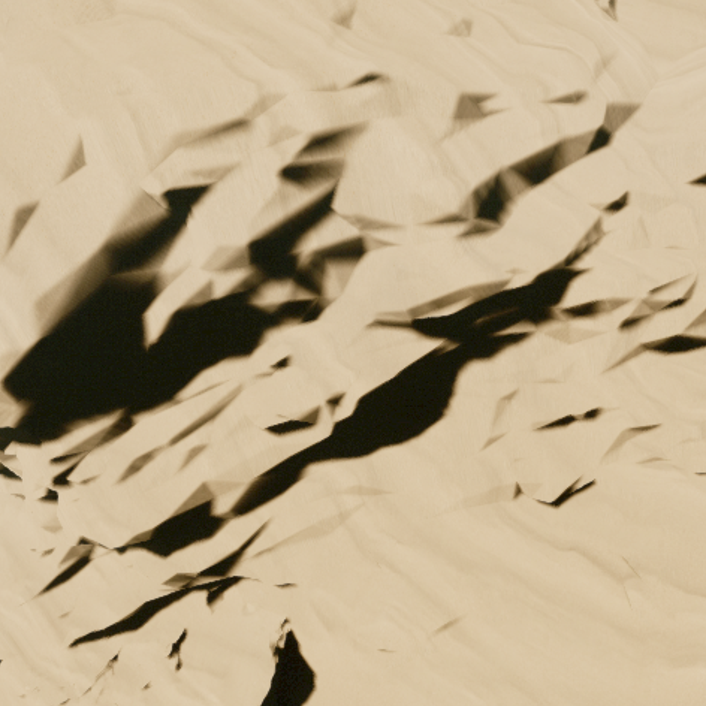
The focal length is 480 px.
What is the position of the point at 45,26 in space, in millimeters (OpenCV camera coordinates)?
(-5507, -5835, 9720)

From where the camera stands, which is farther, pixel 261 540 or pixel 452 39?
pixel 261 540

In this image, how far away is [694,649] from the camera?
8.41 metres

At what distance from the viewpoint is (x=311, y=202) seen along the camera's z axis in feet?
30.3

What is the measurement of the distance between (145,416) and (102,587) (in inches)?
258

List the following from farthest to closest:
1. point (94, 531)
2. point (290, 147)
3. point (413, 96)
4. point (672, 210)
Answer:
point (94, 531) > point (672, 210) > point (413, 96) > point (290, 147)

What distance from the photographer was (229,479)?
37.1ft

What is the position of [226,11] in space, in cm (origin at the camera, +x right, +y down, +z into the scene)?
(-223, -611, 949)

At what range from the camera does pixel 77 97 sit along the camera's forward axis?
9.20 metres

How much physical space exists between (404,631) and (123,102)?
1182cm

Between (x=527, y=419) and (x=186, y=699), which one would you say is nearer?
(x=527, y=419)

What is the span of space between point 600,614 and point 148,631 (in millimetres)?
12214

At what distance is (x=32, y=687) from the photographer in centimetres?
1378

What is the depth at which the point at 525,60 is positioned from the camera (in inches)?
398

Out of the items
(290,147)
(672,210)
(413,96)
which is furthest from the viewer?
(672,210)

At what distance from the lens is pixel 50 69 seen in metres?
9.20

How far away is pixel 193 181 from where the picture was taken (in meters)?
8.98

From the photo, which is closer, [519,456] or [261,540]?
[519,456]

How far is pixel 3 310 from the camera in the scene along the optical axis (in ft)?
30.4

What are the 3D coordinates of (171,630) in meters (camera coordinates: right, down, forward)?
(-5.12, 7.92, 13.28)

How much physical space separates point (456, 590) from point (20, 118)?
504 inches

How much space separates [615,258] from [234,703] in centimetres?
1355

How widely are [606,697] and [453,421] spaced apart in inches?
258
